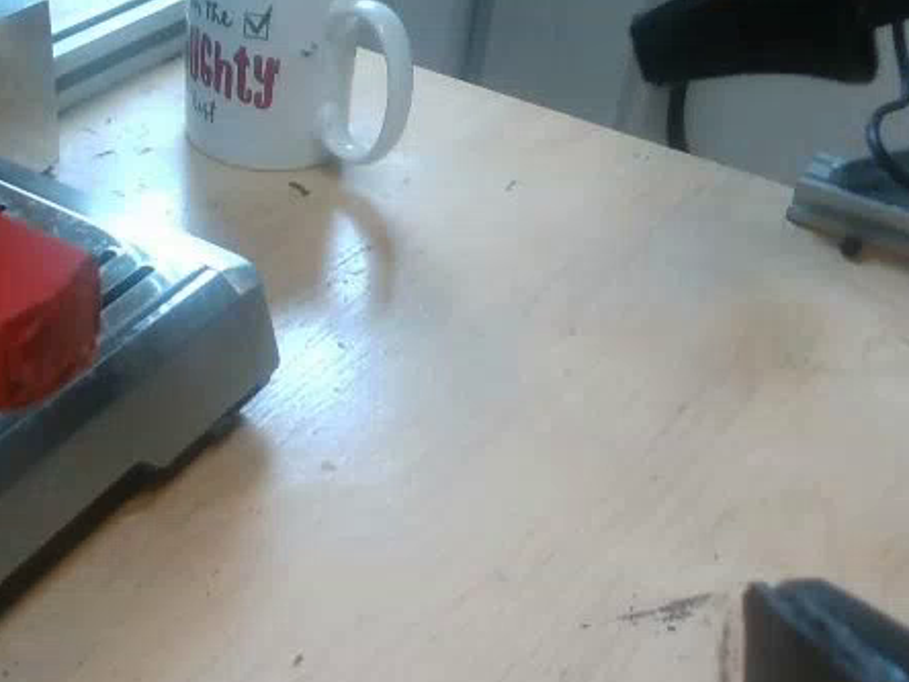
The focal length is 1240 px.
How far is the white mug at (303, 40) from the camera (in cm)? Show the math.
True size ≈ 10.1 cm
Opposite edges: (189, 40), (408, 40)
Size in the image = 408 - 189 = 219 px
Distance from the camera = focal length × true size / size in the image = 1240 × 10.1 / 219 = 57.2 cm
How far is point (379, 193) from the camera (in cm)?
58.2
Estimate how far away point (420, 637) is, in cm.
37.0
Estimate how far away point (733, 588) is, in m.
0.40
